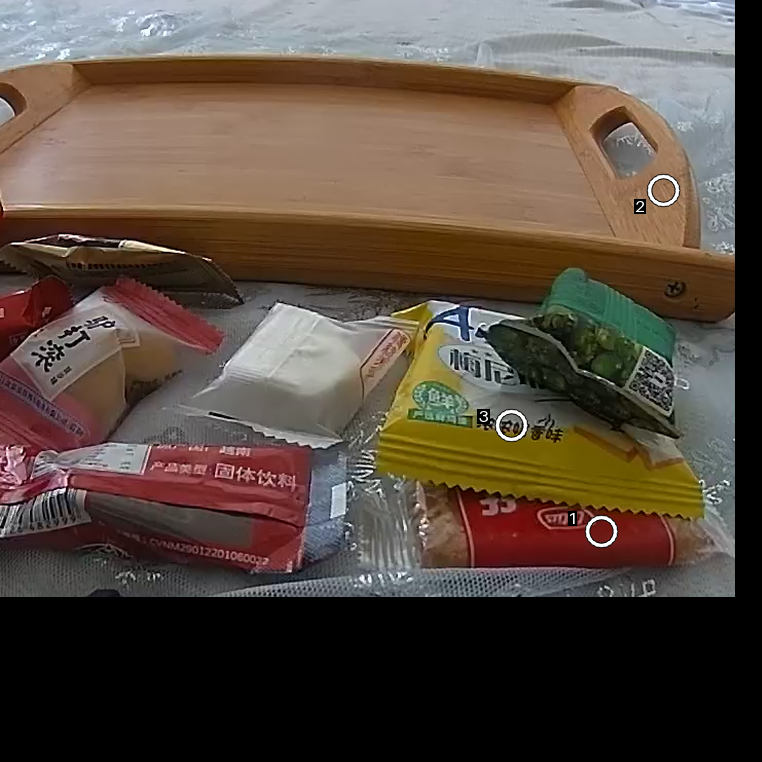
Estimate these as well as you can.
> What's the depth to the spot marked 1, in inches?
6.0
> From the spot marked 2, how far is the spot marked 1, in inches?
7.1
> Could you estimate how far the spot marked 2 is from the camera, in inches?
11.5
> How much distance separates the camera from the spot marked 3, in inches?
6.6
